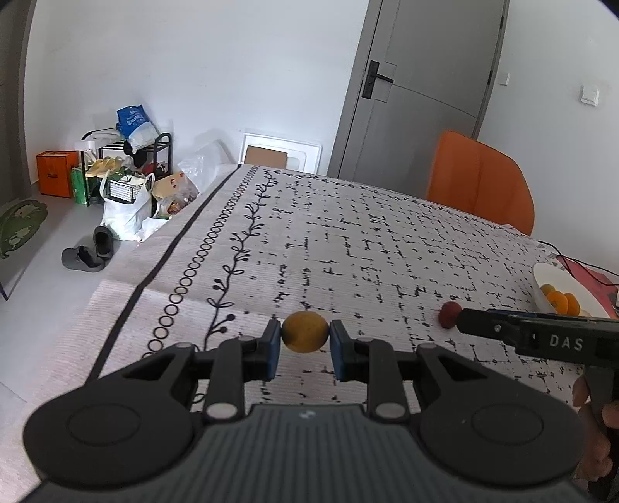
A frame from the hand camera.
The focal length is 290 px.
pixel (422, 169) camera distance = 168 centimeters
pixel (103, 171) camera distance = 144 centimeters
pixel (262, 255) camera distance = 27 centimeters
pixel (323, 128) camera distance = 158 centimeters
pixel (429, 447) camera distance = 4 centimeters
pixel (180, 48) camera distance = 127 centimeters
